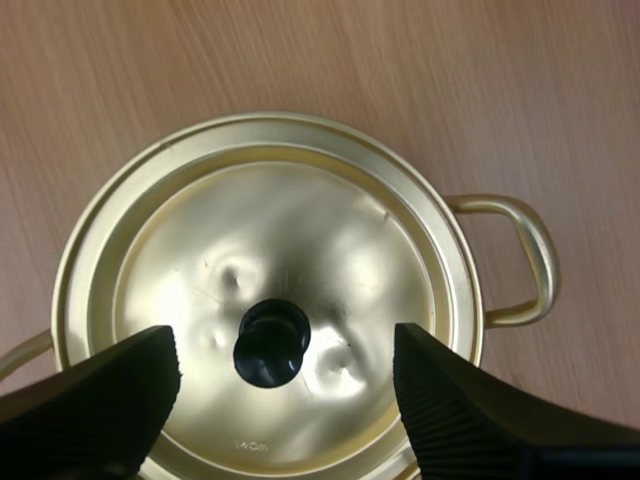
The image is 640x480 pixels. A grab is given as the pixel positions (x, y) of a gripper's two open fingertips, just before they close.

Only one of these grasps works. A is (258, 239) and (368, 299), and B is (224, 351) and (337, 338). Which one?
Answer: B

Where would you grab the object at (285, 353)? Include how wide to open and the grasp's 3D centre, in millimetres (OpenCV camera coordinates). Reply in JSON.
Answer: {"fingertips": [[224, 298], [330, 361]], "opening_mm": 50, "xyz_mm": [-20, 37, 156]}

